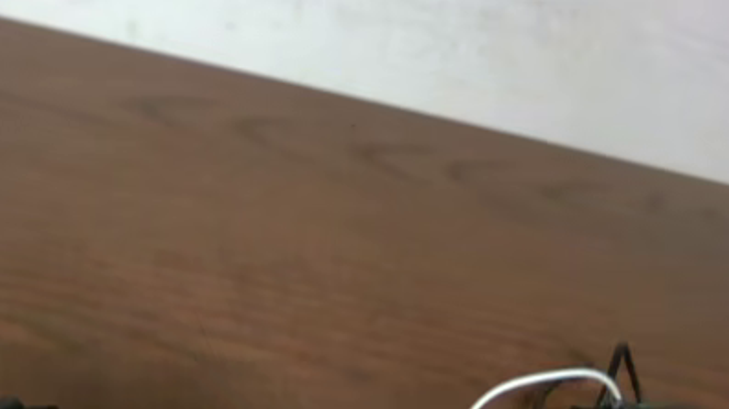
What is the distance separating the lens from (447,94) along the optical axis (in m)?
0.65

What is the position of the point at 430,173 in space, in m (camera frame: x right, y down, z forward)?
(0.060, -0.029, 0.568)

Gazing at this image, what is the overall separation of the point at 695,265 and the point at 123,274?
0.53 m

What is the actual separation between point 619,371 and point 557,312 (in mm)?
59

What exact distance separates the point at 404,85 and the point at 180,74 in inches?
8.96

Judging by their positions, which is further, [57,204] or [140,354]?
[57,204]

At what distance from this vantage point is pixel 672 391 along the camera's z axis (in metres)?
0.45

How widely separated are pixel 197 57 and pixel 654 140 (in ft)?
1.74

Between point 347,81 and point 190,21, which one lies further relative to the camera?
point 347,81

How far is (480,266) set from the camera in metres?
0.48

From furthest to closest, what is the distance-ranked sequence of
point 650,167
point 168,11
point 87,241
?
point 650,167 > point 168,11 > point 87,241

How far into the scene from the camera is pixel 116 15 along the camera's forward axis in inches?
21.06

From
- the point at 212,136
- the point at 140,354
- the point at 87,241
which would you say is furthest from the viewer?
the point at 212,136

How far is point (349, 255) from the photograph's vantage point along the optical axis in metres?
0.44

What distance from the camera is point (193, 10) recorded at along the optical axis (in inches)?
21.44

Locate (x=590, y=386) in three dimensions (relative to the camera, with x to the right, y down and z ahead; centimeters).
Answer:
(15.5, 12.6, 42.2)

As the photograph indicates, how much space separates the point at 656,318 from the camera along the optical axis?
511mm

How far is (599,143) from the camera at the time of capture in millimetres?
721

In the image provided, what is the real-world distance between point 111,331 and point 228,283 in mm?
81

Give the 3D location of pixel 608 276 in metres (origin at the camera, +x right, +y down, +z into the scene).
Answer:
(0.211, 0.063, 0.536)

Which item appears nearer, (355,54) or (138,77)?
(138,77)

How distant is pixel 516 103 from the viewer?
667 millimetres

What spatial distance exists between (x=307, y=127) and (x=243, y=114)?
0.06 m
